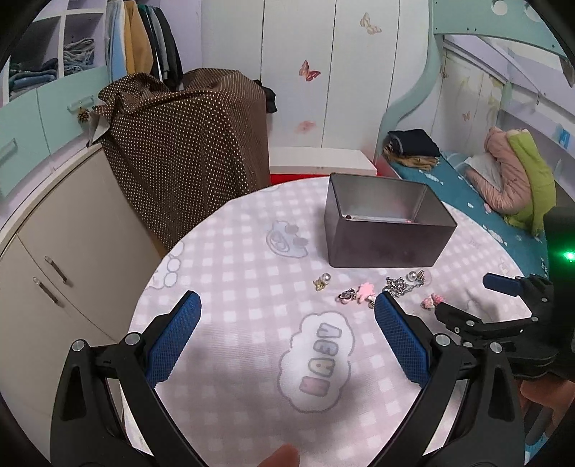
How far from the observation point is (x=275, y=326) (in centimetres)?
18.6

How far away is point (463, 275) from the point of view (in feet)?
0.73

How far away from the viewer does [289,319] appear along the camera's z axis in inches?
7.54

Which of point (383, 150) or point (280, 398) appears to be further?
point (383, 150)

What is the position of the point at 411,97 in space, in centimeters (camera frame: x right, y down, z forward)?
(78.9, -85.5, 105.6)

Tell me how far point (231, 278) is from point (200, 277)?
3.5cm

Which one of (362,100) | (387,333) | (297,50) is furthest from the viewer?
(362,100)

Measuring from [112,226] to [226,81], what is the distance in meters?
0.63

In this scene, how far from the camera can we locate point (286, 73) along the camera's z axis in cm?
102.3

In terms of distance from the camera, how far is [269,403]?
132mm

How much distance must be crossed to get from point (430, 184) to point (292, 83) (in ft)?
3.12

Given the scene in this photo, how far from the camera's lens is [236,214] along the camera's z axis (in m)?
0.30

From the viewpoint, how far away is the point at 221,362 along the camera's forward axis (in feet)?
0.51

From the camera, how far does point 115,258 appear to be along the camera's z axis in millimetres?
606

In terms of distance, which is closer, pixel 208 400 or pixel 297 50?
pixel 208 400

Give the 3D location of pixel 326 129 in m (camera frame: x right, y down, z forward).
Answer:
(0.239, -0.636, 1.263)

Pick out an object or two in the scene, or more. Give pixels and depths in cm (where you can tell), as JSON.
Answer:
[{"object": "chain", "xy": [397, 286]}, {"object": "pink checked cloth", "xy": [230, 259], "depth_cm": 24.4}, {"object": "tin", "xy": [388, 230], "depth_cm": 19.9}, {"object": "pink charm", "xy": [365, 292], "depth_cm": 20.7}]

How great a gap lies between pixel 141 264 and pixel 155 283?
28.96 inches
